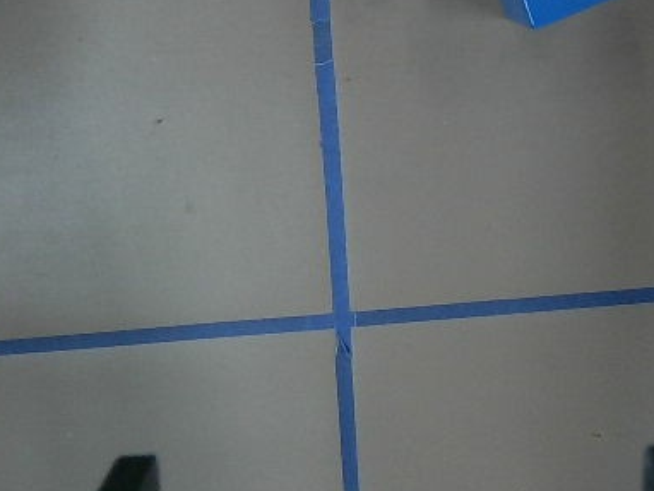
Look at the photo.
1. How far off is the point at (93, 488) from whoever took this picture in inches?
20.6 in, roughly.
2. Tell me how far into the scene the point at (84, 288) sits, measured from the camera. Answer in inches.
Looks like 18.6 in.
3. Range to the point at (266, 293) in inches?
It's 18.8 in away.
4. Which one is less deep in the scene, the point at (112, 4) or the point at (137, 358)?
The point at (112, 4) is closer to the camera.
5. depth of the point at (423, 24)
Answer in inches.
Somewhere near 16.6 in.
